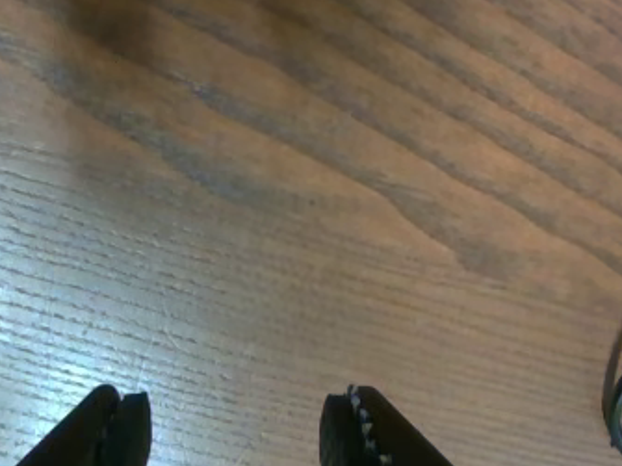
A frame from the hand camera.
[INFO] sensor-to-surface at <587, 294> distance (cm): 21.6
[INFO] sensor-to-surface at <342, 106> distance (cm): 16.7
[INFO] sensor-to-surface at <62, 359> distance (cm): 16.1
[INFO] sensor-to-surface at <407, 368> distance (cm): 20.0
